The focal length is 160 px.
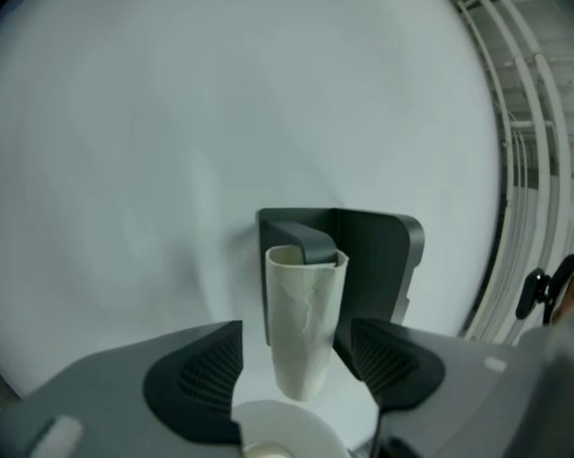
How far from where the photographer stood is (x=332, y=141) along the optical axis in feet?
0.483

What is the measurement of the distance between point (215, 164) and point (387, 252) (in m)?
0.145

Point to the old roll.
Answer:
[302,321]

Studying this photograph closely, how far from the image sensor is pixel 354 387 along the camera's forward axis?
0.761 feet

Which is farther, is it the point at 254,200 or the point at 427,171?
the point at 427,171

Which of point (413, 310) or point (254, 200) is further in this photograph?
point (413, 310)

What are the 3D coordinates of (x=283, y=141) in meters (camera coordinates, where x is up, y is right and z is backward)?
(0.076, -0.003, -0.135)

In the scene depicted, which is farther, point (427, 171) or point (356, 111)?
point (427, 171)

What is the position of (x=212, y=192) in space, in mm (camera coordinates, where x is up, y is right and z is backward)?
(30, -59, -125)

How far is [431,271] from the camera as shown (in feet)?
0.757

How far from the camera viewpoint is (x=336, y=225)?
6.08 inches

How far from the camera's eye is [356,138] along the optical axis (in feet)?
0.505

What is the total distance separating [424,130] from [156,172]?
0.336 meters

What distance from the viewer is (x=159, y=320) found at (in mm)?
121

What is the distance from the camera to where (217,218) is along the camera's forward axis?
129 mm

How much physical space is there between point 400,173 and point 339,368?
11.81 inches

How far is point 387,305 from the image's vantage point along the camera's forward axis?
99 millimetres

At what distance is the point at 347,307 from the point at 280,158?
0.493 feet
